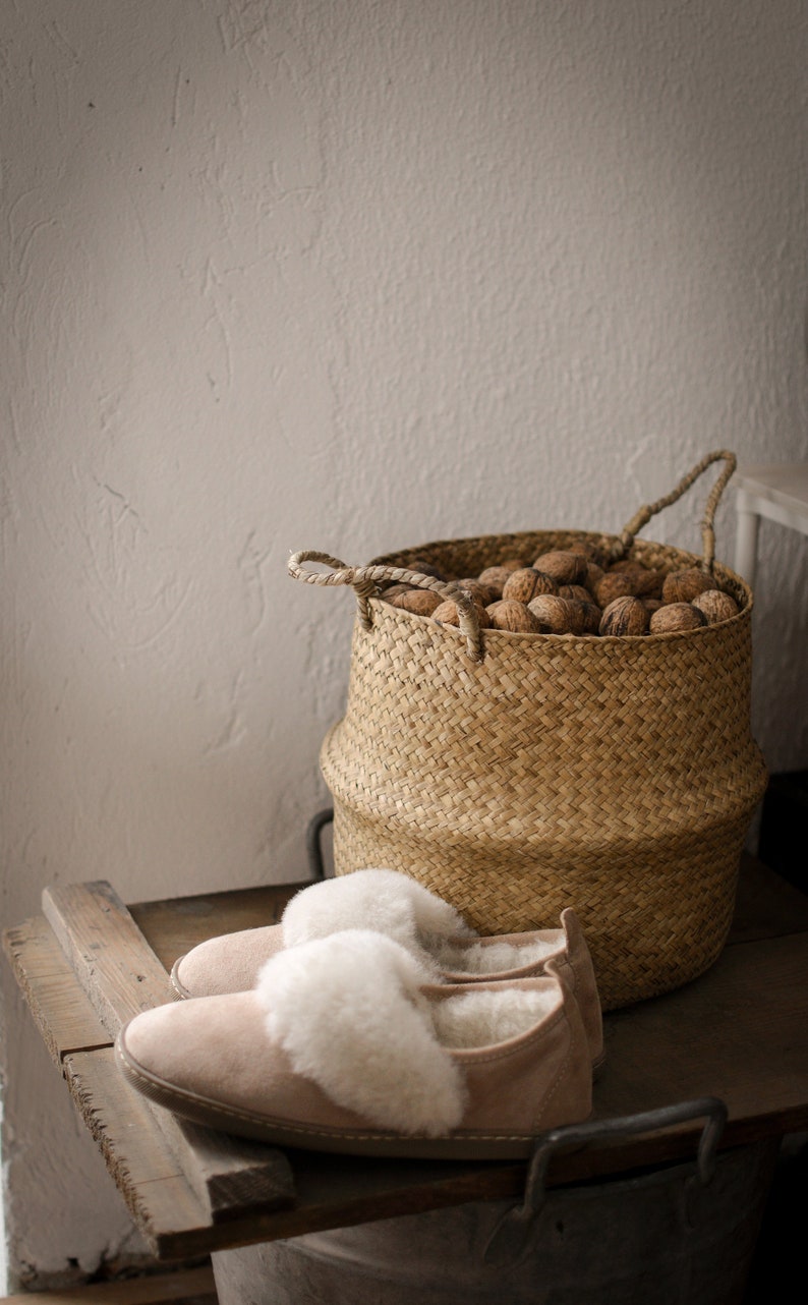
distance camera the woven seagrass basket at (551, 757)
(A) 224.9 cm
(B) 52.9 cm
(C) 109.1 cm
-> C
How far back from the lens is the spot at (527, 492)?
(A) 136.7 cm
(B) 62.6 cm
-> A
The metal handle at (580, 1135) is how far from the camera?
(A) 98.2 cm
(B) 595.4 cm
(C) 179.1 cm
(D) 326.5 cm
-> A
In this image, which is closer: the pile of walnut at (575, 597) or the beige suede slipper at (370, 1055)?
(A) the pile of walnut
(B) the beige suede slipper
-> B
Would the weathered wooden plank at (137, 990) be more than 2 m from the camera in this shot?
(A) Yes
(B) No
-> B
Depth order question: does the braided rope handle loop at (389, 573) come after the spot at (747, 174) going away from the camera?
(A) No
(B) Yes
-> A
